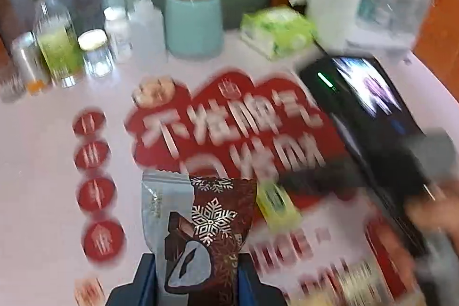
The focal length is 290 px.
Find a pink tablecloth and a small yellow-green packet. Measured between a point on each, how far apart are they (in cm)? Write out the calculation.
Pink tablecloth: at (14, 172), depth: about 39.4 cm
Small yellow-green packet: at (277, 204), depth: about 35.5 cm
Difference across the image: about 38.9 cm
Depth difference = 39.4 - 35.5 = 3.9 cm
Straight-line distance = sqrt(difference across the image^2 + depth difference^2) = sqrt(38.9^2 + 3.9^2) = 39.1 cm
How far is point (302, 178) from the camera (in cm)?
19.7
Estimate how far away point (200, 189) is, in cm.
11.9
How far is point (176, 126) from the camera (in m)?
0.428
